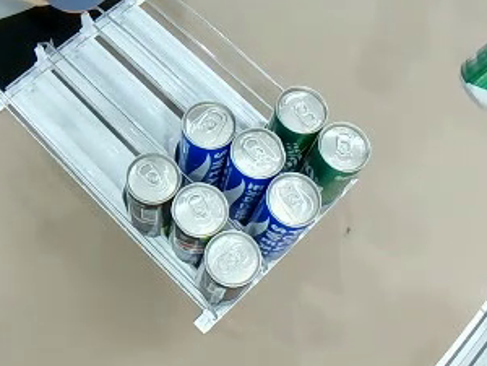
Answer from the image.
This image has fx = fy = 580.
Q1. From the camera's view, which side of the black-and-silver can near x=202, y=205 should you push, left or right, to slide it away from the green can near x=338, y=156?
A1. right

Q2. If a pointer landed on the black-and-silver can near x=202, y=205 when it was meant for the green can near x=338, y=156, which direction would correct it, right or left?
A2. right

